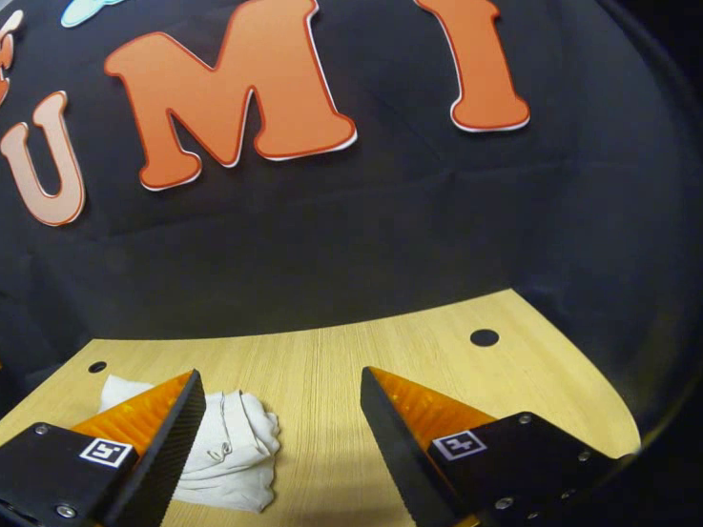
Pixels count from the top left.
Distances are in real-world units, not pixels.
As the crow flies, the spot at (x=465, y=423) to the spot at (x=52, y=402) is 723 millimetres.
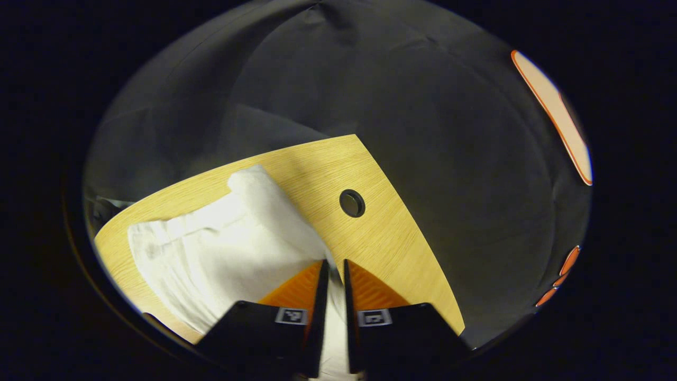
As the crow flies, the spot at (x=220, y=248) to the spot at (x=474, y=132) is 426 millimetres.
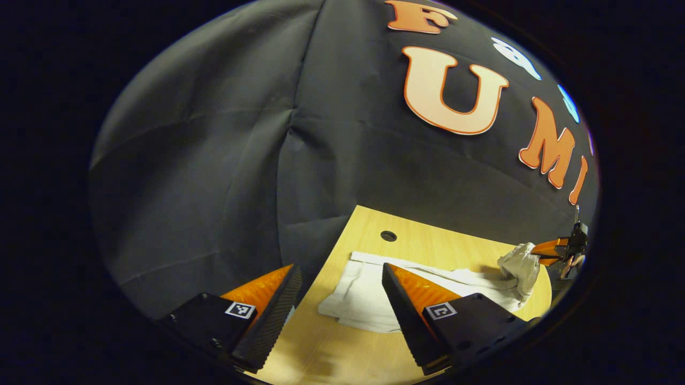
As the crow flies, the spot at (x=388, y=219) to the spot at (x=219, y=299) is 613 millimetres.
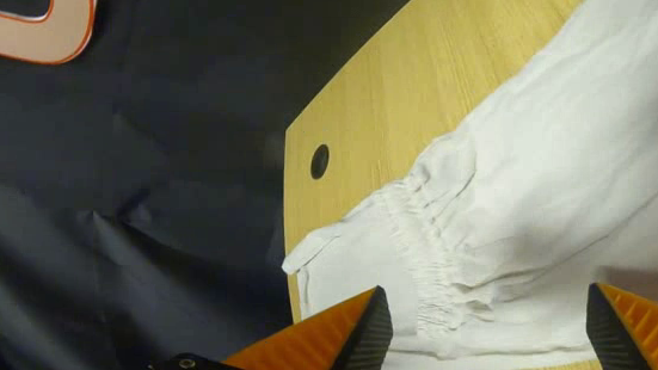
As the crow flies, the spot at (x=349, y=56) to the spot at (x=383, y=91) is 134 millimetres.
